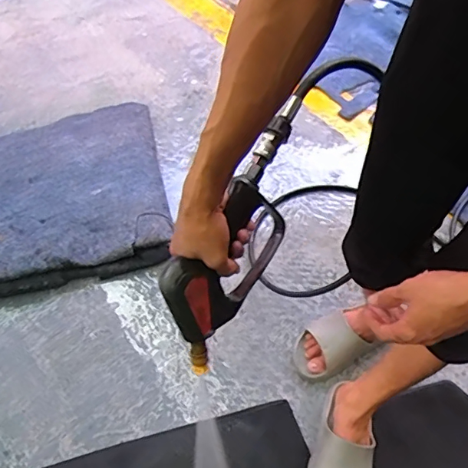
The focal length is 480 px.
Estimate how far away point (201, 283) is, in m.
0.590
